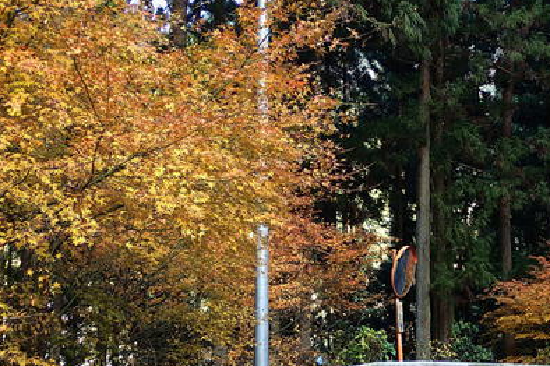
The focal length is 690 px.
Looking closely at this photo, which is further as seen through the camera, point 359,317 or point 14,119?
point 359,317

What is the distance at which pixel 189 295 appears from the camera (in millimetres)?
10843

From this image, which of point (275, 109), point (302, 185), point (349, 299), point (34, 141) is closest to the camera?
point (34, 141)

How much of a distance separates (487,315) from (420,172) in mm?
5446

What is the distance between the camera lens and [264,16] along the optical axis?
334 inches

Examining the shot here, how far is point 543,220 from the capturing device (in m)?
29.5

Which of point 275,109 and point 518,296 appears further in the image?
point 518,296

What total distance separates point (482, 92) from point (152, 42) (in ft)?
62.5

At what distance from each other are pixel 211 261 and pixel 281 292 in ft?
16.1

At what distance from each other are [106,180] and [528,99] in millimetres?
23915

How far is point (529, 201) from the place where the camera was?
76.9 ft

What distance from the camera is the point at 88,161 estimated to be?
6.28m

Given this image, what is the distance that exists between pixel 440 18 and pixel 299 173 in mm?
10327

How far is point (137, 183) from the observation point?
6.48 m

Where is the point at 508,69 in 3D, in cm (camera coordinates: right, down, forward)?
(808, -394, 2323)

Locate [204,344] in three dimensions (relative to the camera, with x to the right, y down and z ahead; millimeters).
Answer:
(-1293, 2978, 12784)

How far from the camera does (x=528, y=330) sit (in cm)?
2091

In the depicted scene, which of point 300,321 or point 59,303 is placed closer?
point 59,303

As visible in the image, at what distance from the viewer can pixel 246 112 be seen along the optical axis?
741 cm

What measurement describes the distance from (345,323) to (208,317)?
10.2m

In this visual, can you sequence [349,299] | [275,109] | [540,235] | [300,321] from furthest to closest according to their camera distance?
[540,235], [349,299], [300,321], [275,109]

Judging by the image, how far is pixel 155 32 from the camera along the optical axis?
26.9 ft

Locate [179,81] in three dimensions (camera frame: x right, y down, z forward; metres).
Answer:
(-1.00, -1.07, 7.37)
